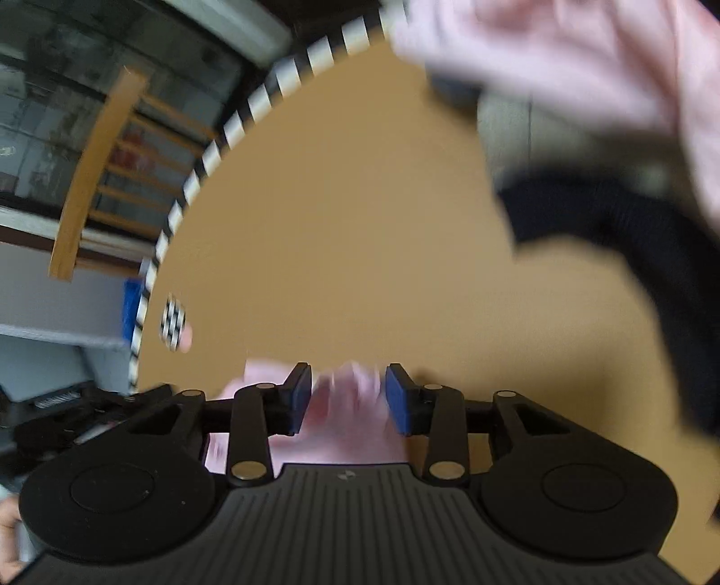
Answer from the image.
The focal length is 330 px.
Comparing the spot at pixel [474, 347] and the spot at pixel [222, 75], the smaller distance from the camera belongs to the spot at pixel [474, 347].
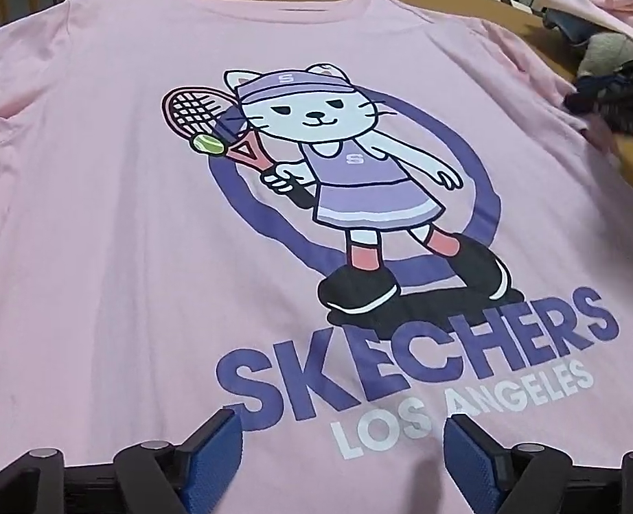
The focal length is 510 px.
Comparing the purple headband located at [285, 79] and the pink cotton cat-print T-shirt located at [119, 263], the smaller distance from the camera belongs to the pink cotton cat-print T-shirt.
